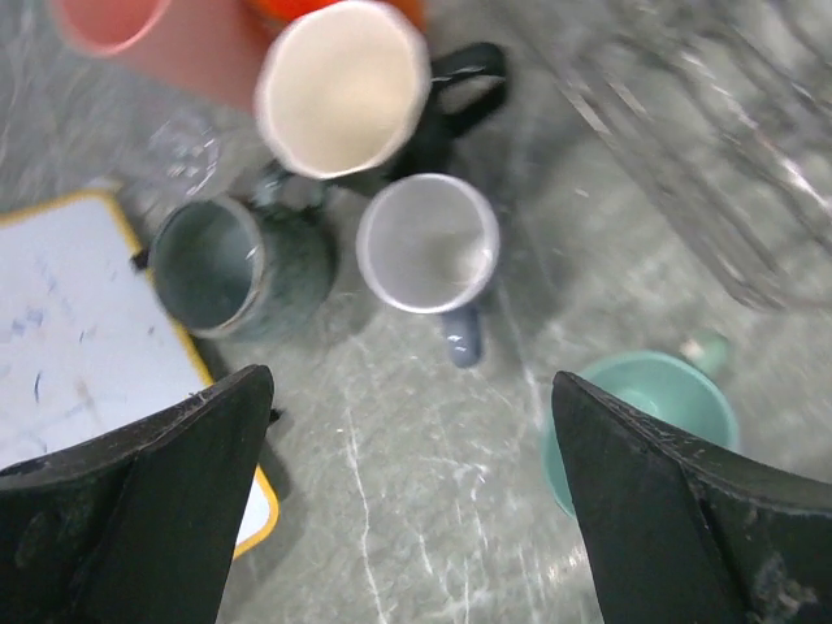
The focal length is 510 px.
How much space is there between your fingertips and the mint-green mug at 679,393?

About 0.211 m

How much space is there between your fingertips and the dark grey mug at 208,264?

About 0.245 m

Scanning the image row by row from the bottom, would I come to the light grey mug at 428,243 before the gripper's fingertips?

No

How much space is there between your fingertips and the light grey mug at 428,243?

About 0.194 m

